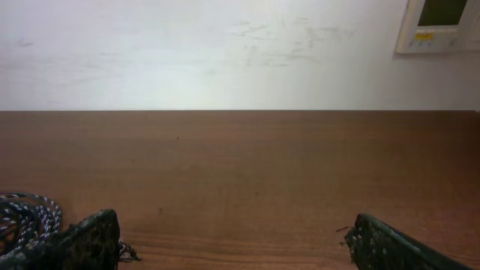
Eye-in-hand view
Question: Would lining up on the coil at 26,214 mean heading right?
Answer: No

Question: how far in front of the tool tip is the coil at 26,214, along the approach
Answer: 16.8 cm

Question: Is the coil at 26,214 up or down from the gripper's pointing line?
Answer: Down

